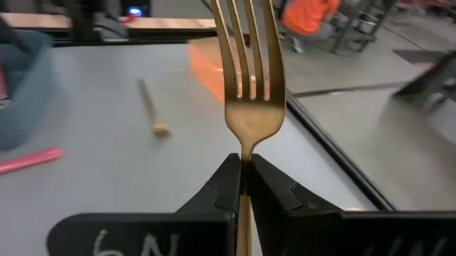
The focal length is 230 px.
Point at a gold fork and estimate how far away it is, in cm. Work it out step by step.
Pixel: (254, 114)
Opposite edges: (230, 128), (282, 122)
Apparent span = √((282 - 230)² + (128 - 122)²) = 52 px
Physical span ≈ 2.2 cm
Distance from the camera = focal length · physical span / apparent span = 230 · 2.2 / 52 = 9.7 cm
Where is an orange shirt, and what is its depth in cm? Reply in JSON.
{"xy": [306, 11], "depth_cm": 241.6}
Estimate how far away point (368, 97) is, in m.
2.367
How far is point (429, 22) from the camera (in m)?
5.180
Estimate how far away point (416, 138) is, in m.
2.040
